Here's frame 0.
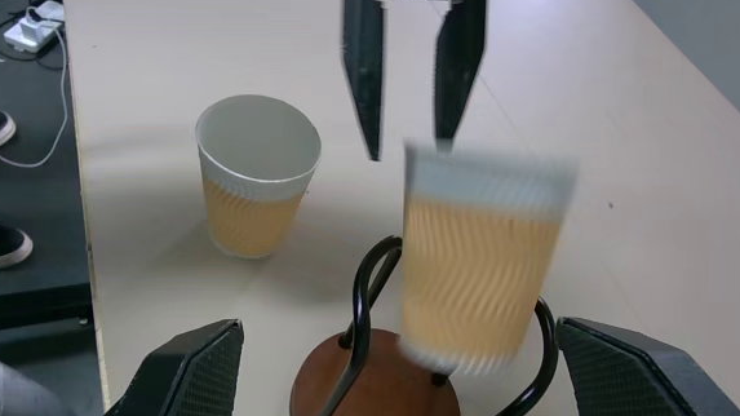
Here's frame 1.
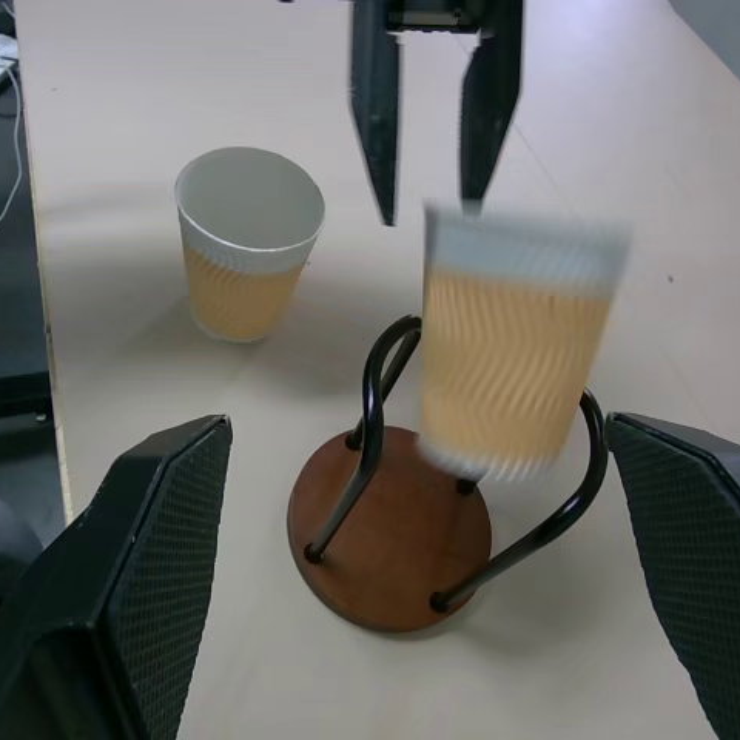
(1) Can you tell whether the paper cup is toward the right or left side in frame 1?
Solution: left
